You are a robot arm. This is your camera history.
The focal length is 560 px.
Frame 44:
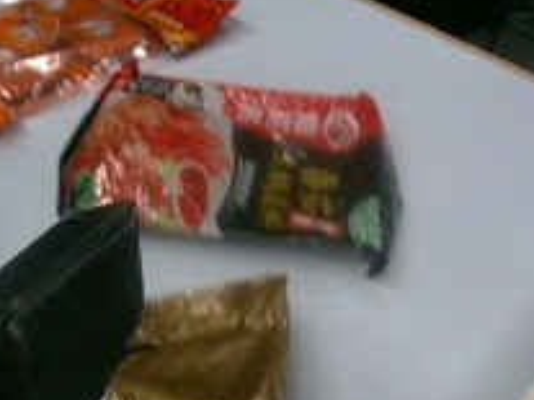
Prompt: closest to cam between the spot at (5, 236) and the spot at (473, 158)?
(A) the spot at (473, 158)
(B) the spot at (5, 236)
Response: (B) the spot at (5, 236)

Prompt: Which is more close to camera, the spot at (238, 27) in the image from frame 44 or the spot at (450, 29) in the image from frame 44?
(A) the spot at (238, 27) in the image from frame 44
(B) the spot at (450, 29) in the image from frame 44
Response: (A) the spot at (238, 27) in the image from frame 44

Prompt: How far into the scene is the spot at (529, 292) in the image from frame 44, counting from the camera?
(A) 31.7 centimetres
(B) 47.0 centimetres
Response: (A) 31.7 centimetres

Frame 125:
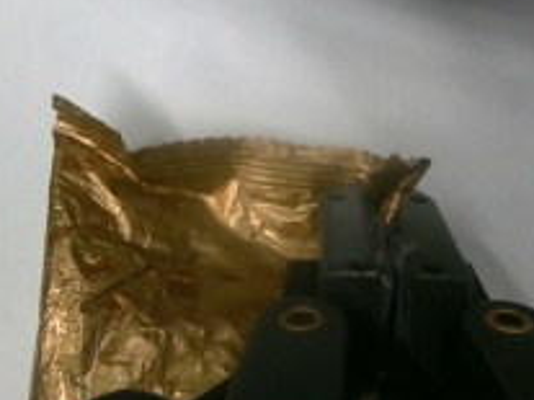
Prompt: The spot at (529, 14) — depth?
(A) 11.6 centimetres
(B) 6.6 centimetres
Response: (A) 11.6 centimetres

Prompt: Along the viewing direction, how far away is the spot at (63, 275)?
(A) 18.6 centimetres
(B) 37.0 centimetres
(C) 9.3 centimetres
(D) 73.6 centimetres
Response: (C) 9.3 centimetres

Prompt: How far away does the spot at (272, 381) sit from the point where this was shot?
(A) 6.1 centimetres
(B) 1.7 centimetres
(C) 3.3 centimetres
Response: (A) 6.1 centimetres

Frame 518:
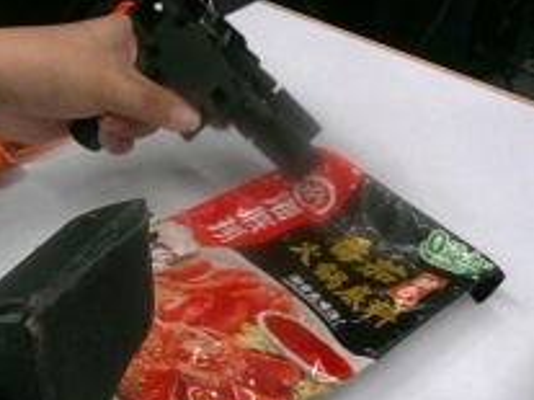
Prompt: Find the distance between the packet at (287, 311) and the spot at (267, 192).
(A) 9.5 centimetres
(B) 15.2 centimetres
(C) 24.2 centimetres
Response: (A) 9.5 centimetres

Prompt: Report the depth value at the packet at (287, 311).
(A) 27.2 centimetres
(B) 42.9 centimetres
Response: (A) 27.2 centimetres

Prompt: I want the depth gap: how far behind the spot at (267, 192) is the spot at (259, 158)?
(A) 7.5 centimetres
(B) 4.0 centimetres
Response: (A) 7.5 centimetres

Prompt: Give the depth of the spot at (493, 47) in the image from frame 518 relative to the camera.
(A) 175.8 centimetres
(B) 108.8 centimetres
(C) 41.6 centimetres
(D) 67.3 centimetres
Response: (A) 175.8 centimetres

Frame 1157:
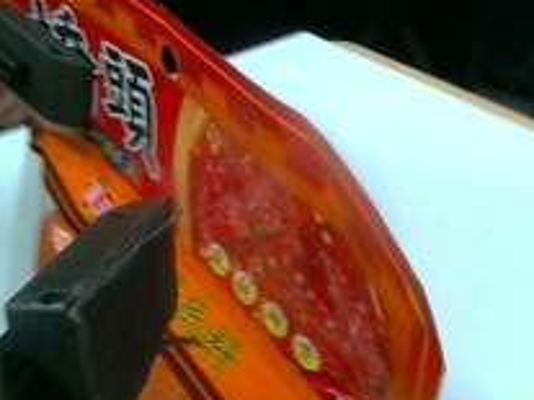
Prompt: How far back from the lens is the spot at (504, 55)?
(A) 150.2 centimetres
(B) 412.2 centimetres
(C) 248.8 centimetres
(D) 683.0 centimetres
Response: (A) 150.2 centimetres

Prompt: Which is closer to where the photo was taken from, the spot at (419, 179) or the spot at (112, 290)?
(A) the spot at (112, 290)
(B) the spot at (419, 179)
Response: (A) the spot at (112, 290)

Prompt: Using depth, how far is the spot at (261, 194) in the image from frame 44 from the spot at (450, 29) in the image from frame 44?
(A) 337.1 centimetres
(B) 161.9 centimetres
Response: (B) 161.9 centimetres

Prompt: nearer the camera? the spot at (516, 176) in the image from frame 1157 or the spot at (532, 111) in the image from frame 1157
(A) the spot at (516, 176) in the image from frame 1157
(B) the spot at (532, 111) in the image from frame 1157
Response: (A) the spot at (516, 176) in the image from frame 1157

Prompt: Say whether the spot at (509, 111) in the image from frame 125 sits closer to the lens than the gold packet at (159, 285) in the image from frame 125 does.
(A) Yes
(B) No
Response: (B) No

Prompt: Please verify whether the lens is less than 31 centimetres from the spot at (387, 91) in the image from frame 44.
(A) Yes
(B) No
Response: (B) No

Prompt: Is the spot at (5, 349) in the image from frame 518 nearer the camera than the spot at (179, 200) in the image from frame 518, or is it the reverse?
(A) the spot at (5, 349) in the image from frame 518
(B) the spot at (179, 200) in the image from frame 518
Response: (A) the spot at (5, 349) in the image from frame 518

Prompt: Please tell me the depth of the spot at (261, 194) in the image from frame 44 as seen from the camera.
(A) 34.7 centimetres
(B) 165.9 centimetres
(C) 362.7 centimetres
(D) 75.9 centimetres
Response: (A) 34.7 centimetres

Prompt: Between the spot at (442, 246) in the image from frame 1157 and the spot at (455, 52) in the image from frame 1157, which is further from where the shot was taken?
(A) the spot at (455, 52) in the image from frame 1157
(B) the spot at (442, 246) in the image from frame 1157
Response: (A) the spot at (455, 52) in the image from frame 1157

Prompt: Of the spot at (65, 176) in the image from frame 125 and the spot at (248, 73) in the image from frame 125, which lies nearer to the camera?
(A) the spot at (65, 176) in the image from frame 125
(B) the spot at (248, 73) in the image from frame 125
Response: (A) the spot at (65, 176) in the image from frame 125

